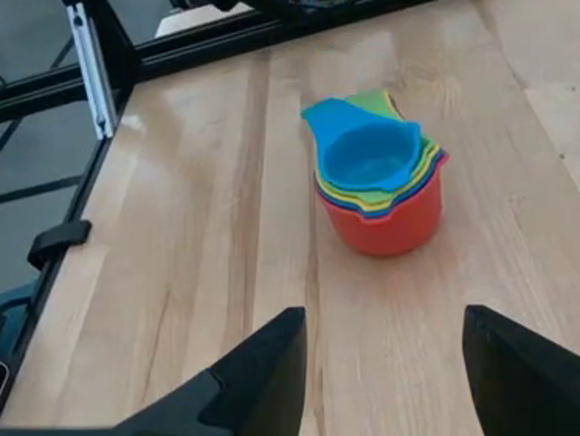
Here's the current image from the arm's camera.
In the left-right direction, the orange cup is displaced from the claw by 2.2 cm right.
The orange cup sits 31.6 cm from the camera.
